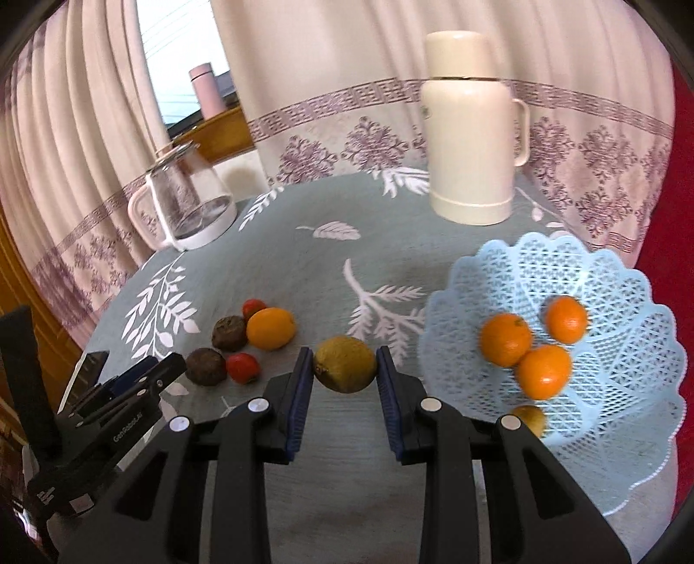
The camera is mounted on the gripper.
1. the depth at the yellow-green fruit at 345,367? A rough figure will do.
0.11m.
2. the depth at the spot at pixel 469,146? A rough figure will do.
0.25m.
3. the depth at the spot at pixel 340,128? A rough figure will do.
0.49m.
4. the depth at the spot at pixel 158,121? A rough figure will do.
0.48m.
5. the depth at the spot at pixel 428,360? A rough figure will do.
0.14m.
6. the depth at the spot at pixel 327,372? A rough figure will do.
0.11m.
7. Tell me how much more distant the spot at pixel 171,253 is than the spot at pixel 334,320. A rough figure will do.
0.23m.
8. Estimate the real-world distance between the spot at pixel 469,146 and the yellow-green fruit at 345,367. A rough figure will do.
0.28m.
